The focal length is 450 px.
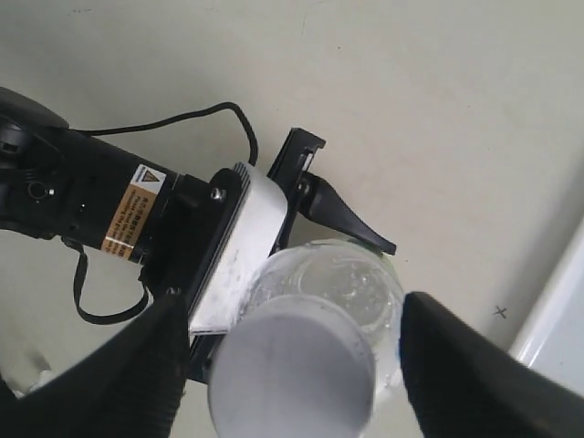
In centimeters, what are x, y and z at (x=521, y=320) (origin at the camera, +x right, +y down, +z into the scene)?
(15.6, 8.1, 30.7)

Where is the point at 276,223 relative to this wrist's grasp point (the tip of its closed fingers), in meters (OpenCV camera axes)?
(-0.007, -0.024, 0.074)

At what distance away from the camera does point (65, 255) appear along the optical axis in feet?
1.248

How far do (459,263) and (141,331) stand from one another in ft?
0.894

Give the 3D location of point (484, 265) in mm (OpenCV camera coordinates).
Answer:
(136, 45, 317)

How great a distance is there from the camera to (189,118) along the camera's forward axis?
370 millimetres

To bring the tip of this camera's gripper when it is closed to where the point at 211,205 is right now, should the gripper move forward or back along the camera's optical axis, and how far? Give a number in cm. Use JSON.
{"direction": "forward", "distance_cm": 7.4}

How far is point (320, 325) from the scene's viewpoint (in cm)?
10.5

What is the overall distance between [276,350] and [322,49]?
0.967 feet

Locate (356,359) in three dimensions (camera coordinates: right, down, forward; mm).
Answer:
(15, 36, 103)

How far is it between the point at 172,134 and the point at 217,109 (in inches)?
1.72

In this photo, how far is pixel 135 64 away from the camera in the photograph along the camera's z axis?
0.384 metres

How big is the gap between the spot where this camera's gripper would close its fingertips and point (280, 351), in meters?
0.016

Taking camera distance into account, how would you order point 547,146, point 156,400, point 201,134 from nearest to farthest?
point 156,400 < point 547,146 < point 201,134

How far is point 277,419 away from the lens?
0.103 m

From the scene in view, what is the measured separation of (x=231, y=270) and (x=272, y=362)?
3.41 inches

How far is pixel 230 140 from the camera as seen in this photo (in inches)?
14.27

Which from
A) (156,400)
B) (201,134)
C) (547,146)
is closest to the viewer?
(156,400)

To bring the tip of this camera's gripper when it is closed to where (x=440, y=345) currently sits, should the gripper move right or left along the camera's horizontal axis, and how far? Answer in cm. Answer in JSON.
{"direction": "right", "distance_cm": 2.9}

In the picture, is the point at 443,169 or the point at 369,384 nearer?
the point at 369,384

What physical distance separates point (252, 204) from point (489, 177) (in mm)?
208

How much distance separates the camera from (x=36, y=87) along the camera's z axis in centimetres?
40.1

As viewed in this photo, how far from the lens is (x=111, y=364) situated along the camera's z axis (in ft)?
0.269

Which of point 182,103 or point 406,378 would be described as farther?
point 182,103

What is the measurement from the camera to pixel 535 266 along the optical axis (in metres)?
0.309

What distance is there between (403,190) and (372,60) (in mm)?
103

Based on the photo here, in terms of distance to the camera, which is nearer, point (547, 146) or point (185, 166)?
point (547, 146)
